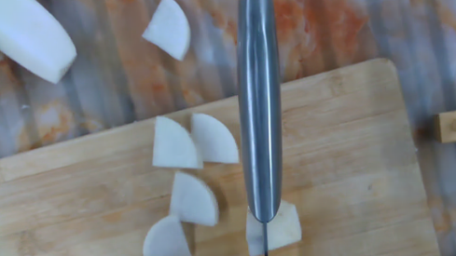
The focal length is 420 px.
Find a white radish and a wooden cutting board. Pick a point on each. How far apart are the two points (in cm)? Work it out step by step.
White radish: pixel (10, 20), depth: about 30.2 cm
Wooden cutting board: pixel (71, 197), depth: about 32.2 cm
Gap in the image plane: about 13.4 cm
Depth gap = 32.2 - 30.2 = 2.0 cm
Total distance = sqrt(gap in the image plane^2 + depth gap^2) = sqrt(13.4^2 + 2.0^2) = 13.5 cm
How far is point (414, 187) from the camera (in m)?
0.308
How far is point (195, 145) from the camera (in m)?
0.303
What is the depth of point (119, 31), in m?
0.325
